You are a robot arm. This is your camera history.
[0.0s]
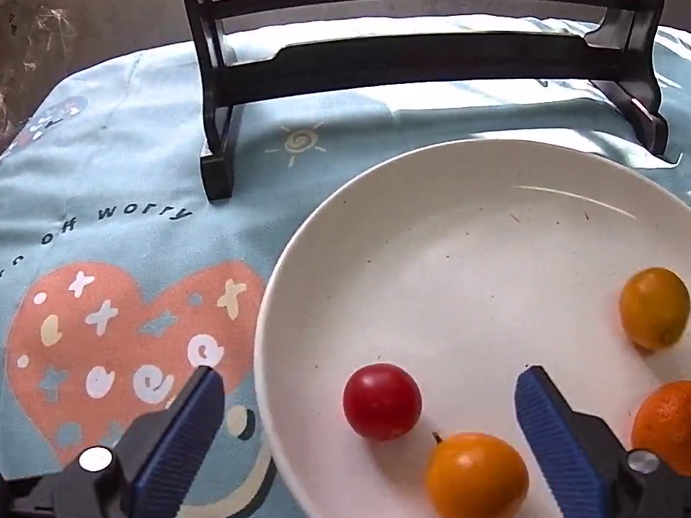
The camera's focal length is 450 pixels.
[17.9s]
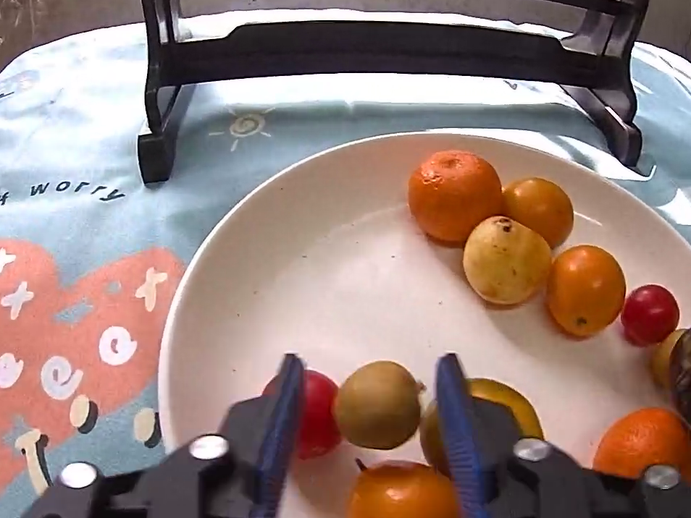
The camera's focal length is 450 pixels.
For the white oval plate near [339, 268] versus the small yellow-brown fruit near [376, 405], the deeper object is the white oval plate.
